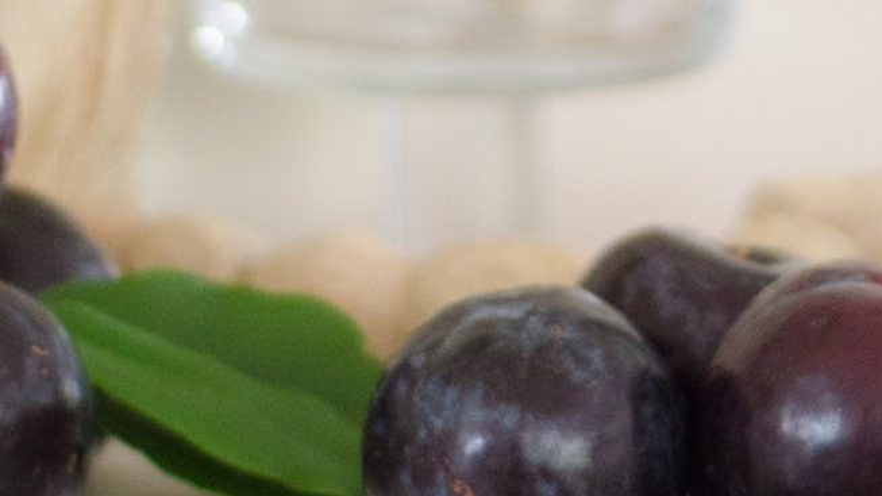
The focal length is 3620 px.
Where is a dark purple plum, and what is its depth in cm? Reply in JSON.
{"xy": [859, 435], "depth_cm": 55.4}
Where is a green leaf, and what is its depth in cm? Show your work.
Location: (242, 331)
Edges: (56, 287), (380, 372)
Apparent span = √((380 − 56)² + (372 − 287)²) = 335 px
Actual span ≈ 5.9 cm
Depth = focal length × actual span / apparent span = 3620 × 5.9 / 335 = 63.8 cm
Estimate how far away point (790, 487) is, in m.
0.56
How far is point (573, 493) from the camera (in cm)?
56.3
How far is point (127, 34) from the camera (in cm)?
81.5
